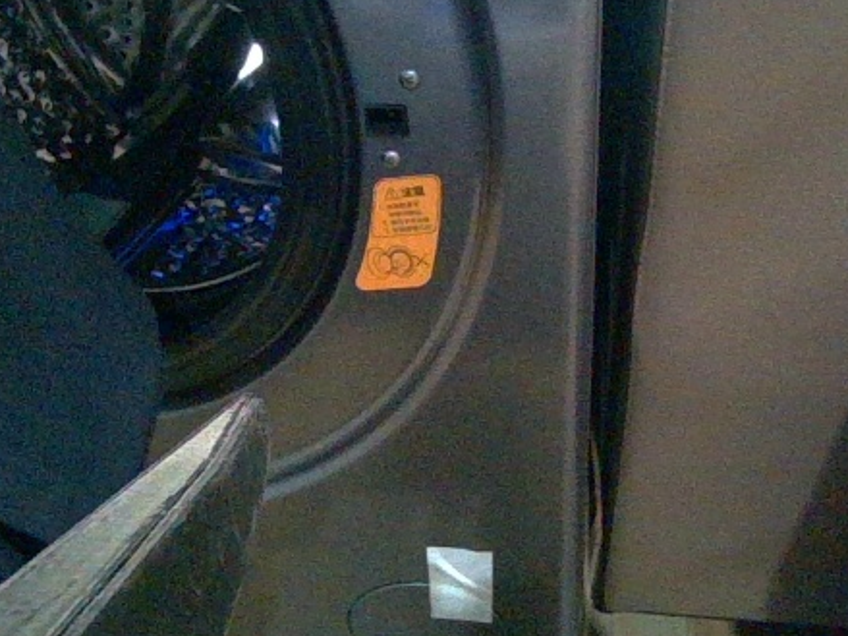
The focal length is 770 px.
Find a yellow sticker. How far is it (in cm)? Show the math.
Position in the image: (400, 252)
Endpoints: (372, 228), (437, 240)
Size in pixels = sqrt((437 - 372)**2 + (240 - 228)**2) = 66 px
Physical size ~ 3.0 cm
Depth = focal length * physical size / size in pixels = 770 * 3.0 / 66 = 35.0 cm
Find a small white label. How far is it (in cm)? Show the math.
Position in the image: (460, 573)
Endpoints: (429, 585), (491, 585)
Size in pixels = 491 - 429 = 62 px
Physical size ~ 3.9 cm
Depth = focal length * physical size / size in pixels = 770 * 3.9 / 62 = 48.4 cm
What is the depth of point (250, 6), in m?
0.32
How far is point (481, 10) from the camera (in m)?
0.30
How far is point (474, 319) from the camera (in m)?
0.37
